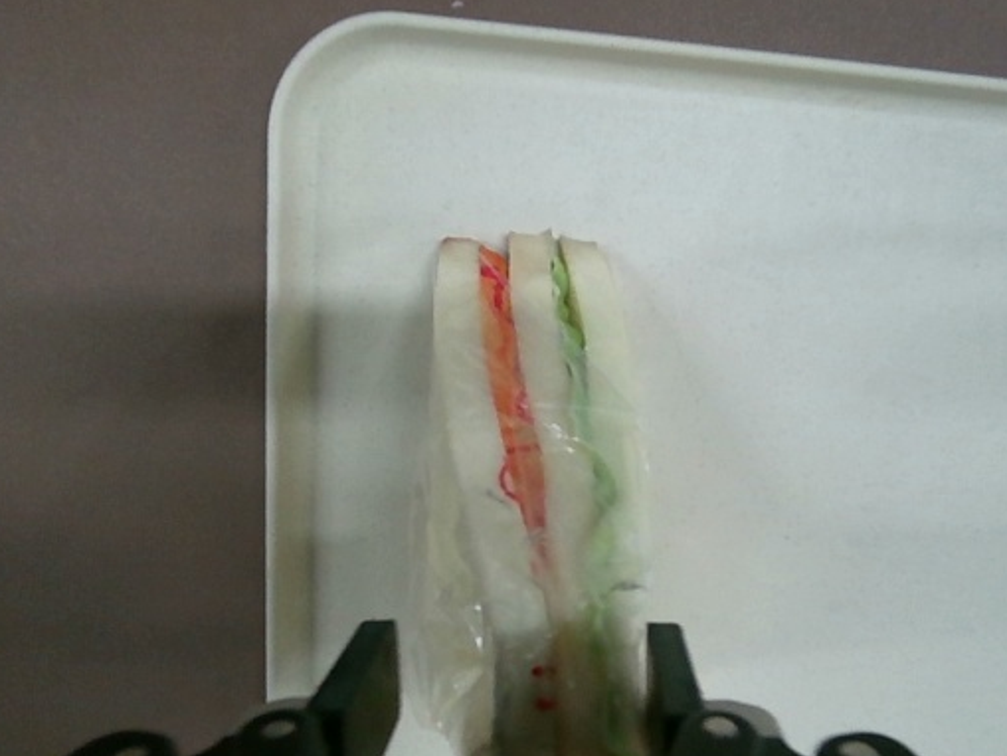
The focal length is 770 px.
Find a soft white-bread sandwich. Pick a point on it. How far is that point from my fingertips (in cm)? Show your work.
Where the fingertips would meet: at (524, 656), depth ≈ 16.3 cm
Soft white-bread sandwich: at (537, 580), depth ≈ 15.0 cm
Ahead = object depth - fingertip depth = 15.0 - 16.3 = -1.3 cm
Right of the fingertips ≈ 0.4 cm
Down from the fingertips ≈ -1.9 cm
Distance = √(ahead² + right² + down²) = √((-1.3)² + 0.4² + (-1.9)²) = 2.3 cm
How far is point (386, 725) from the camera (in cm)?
14.7
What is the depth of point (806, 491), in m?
0.250
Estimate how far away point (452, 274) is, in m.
0.206
